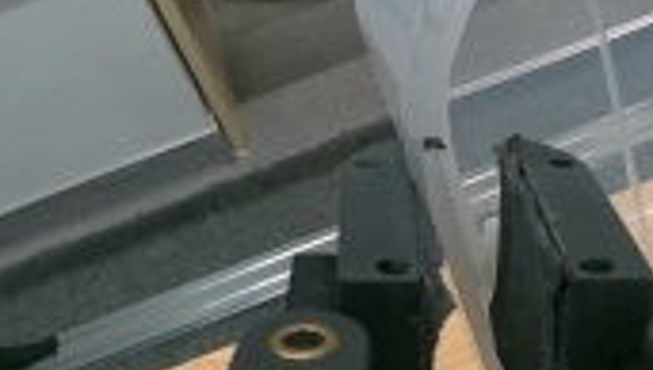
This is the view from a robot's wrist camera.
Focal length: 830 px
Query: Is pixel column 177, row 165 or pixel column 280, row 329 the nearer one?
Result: pixel column 280, row 329
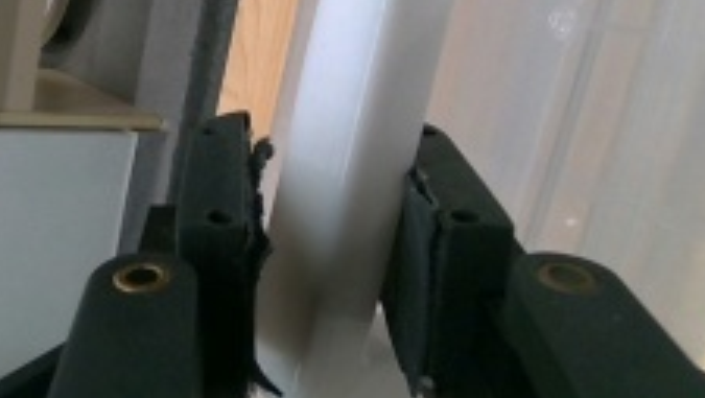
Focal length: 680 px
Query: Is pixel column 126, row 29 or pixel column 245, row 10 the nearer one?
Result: pixel column 245, row 10
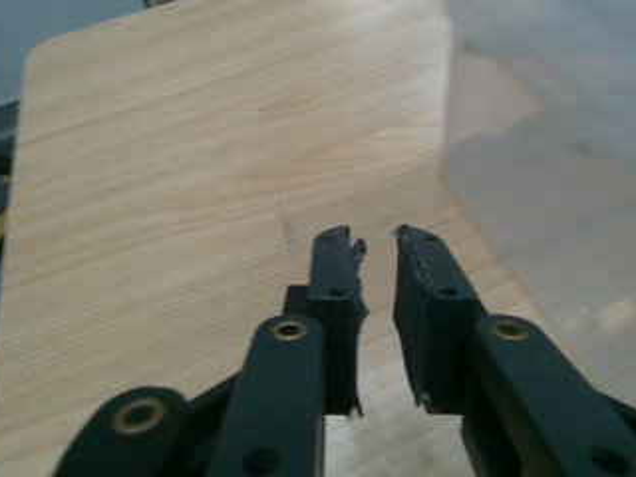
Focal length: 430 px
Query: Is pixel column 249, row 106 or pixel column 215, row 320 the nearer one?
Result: pixel column 215, row 320
